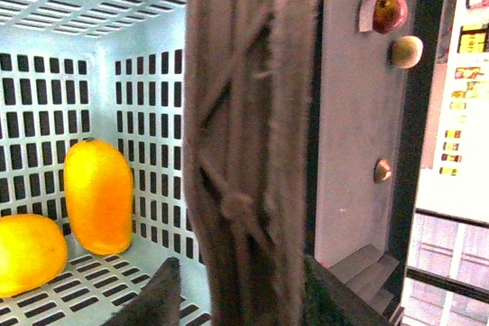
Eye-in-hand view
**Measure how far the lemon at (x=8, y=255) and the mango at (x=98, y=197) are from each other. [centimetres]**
8.4 centimetres.

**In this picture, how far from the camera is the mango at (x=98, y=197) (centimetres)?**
31.7 centimetres.

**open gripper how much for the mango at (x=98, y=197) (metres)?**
0.060 metres.

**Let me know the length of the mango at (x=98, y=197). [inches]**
4.3 inches.

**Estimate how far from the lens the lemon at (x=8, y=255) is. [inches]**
10.8 inches.

